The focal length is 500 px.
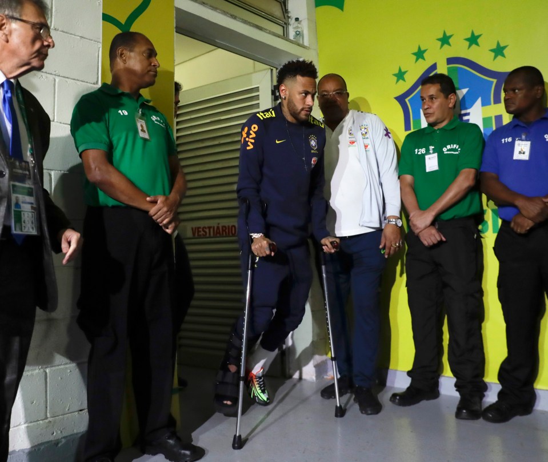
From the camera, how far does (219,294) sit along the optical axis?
421 cm

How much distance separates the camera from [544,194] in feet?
8.79

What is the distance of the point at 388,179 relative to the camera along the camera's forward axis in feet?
10.4

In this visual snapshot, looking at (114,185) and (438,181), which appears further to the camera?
(438,181)

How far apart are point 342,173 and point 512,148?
0.98m

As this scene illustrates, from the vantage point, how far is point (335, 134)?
10.8 ft

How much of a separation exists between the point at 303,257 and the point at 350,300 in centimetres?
102

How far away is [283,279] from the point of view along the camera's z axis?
270cm

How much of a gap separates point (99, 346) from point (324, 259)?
1.50 m

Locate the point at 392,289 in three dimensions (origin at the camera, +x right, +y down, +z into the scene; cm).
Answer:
(82, 40, 348)

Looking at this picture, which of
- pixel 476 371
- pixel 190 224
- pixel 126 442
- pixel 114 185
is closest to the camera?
pixel 114 185

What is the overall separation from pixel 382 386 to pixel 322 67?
2.41 m

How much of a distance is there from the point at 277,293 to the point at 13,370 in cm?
140

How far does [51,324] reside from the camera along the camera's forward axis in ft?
7.11

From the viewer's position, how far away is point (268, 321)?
2.73m

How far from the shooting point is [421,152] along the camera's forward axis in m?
3.08

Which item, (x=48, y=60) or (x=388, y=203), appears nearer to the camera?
(x=48, y=60)

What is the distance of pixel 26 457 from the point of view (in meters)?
2.03

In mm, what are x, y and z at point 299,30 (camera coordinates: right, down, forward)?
(196, -1565, 3936)

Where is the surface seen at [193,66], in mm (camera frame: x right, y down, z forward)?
(-801, -1634, 5023)

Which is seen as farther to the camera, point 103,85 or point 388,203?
point 388,203

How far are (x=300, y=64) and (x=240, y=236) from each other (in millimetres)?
1003

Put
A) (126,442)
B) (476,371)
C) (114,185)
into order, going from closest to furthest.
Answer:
(114,185)
(126,442)
(476,371)
